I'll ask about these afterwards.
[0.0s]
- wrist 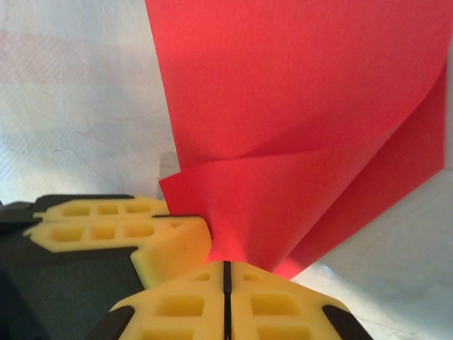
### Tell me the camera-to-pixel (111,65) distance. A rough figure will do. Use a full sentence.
The camera is separated from pixel (111,65) by 14 cm.

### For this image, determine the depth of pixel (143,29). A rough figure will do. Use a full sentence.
The distance between the lens and pixel (143,29) is 12 cm.

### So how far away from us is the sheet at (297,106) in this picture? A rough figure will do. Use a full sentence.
In this image, the depth of the sheet at (297,106) is roughly 9 cm.

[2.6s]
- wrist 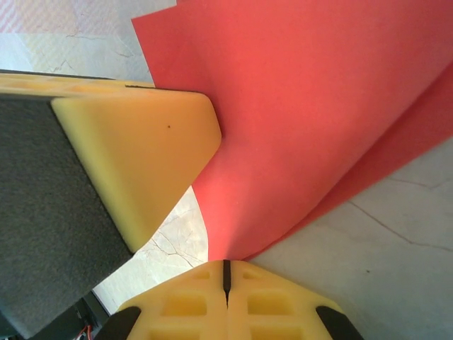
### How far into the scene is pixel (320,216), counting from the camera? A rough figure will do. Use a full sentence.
Relative to the camera, pixel (320,216) sits at a depth of 7 cm.

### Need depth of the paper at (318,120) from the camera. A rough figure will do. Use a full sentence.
Measured from the camera, the paper at (318,120) is 6 cm away.

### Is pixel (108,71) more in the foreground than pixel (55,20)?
Yes

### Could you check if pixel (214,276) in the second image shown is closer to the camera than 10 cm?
Yes

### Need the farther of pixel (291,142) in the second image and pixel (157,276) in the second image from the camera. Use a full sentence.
Of pixel (291,142) in the second image and pixel (157,276) in the second image, the more distant from the viewpoint is pixel (157,276) in the second image.

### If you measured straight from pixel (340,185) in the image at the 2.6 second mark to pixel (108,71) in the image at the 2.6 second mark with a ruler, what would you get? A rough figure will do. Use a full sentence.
Going straight from pixel (340,185) in the image at the 2.6 second mark to pixel (108,71) in the image at the 2.6 second mark covers 11 cm.

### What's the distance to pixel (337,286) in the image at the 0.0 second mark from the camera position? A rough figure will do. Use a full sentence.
The camera is separated from pixel (337,286) in the image at the 0.0 second mark by 9 cm.

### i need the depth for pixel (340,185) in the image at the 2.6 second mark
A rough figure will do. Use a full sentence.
Along the camera's viewing axis, pixel (340,185) in the image at the 2.6 second mark is 6 cm out.

